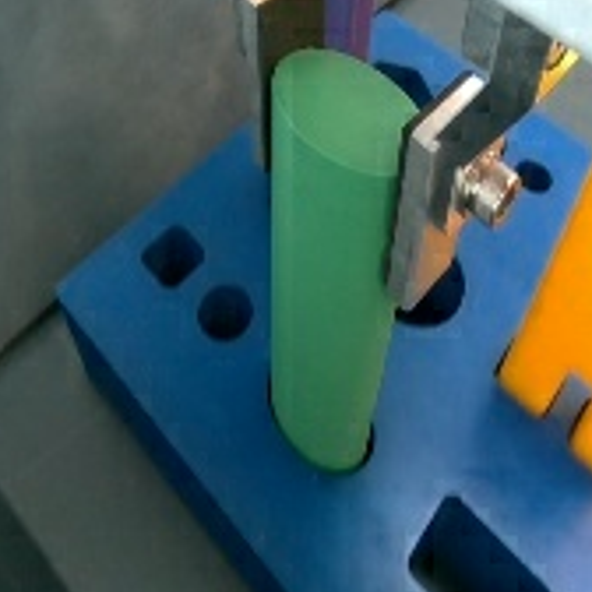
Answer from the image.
Prompt: How far off is the blue board at 259,477 from whoever took this picture? Give it in m.
Response: 0.20 m or so.

Prompt: Is pixel 519,333 at a shallower depth than pixel 318,111?
Response: nope

Prompt: depth from camera for pixel 354,156
Give it in m.
Response: Pixel 354,156 sits about 0.13 m away.

Prompt: Quick one: depth of pixel 392,424? Give it in m.
Response: The depth is 0.21 m.

Prompt: If I'm looking through this camera, how far away is pixel 530,586? Give it in m.
Response: The camera is 0.19 m from pixel 530,586.

Prompt: In three-dimensional space, how far apart are pixel 392,424 and the blue board at 259,477? Give it in m.
Response: Close to 0.05 m.

Prompt: Between pixel 530,586 and pixel 354,156, how far is it? Give it in m.
Response: It's about 0.13 m.

Prompt: how much behind pixel 315,586 is pixel 199,389
Give it in m.
Response: I'd say 0.03 m.

